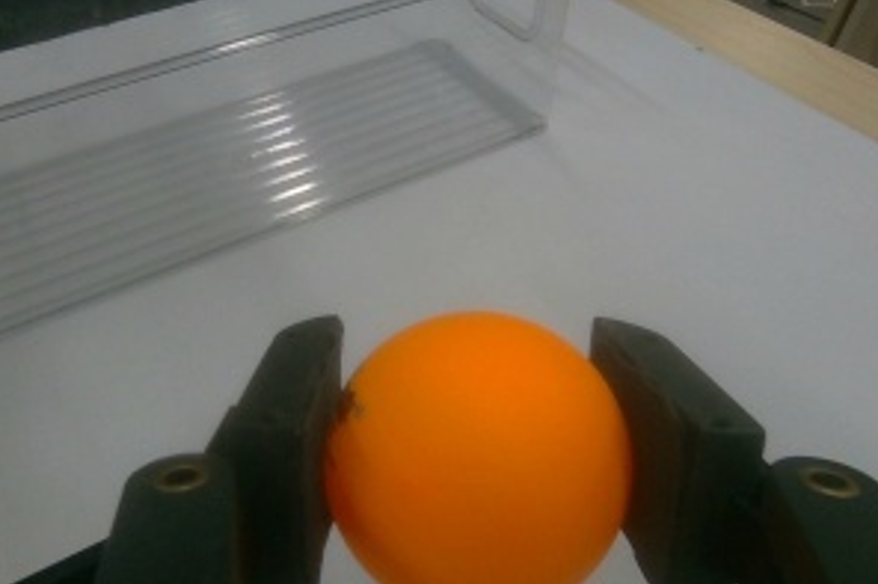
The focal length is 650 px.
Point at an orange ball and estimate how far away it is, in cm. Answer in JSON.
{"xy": [479, 469], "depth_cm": 6.6}
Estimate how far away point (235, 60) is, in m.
0.191
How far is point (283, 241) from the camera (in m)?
0.239
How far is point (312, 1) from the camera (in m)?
0.324
